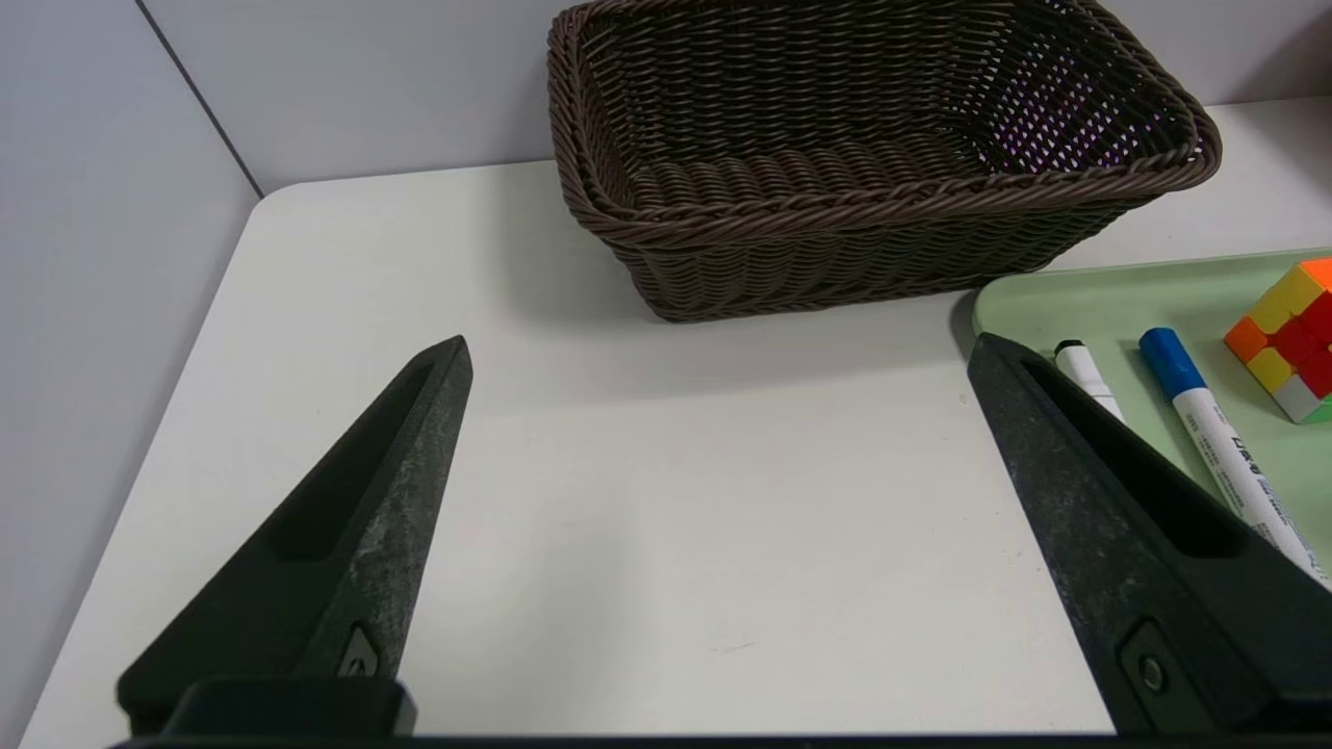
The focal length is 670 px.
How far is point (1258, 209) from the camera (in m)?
0.41
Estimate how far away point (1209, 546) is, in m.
0.07
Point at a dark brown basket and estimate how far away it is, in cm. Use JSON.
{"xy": [875, 157], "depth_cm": 43.7}
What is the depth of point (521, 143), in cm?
45.5
